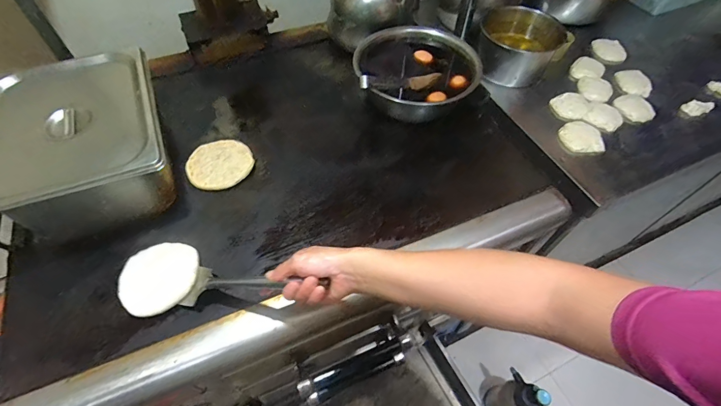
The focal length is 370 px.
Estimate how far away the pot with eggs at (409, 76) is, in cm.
81.4
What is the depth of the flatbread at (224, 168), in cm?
72.3
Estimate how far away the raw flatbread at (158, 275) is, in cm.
58.6
